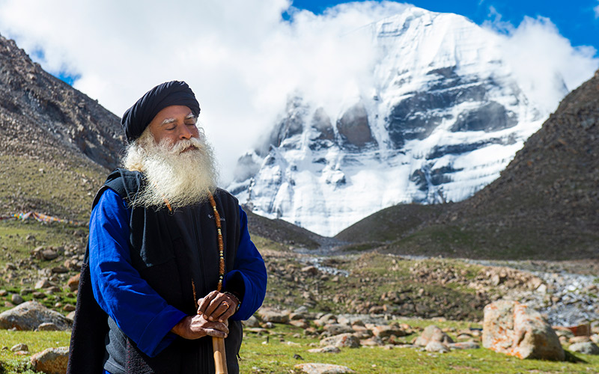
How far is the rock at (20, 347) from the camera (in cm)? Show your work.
Edges: (10, 348), (28, 347)
Actual size ≈ 24.7 cm
Size in pixels = √((28 - 10)² + (348 - 347)²) = 18 px
Focal length ≈ 490 px
Depth = focal length × actual size / size in pixels = 490 × 24.7 / 18 = 672.4 cm
